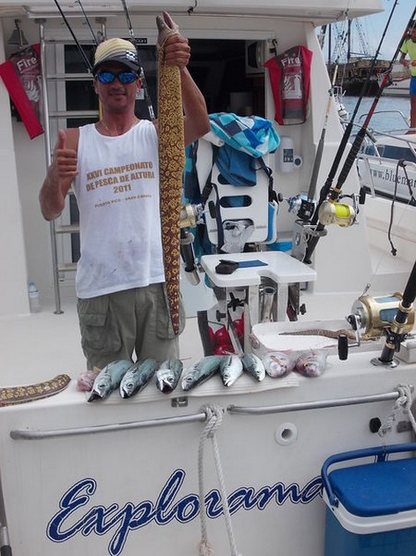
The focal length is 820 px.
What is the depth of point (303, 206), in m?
3.945
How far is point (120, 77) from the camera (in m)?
2.846
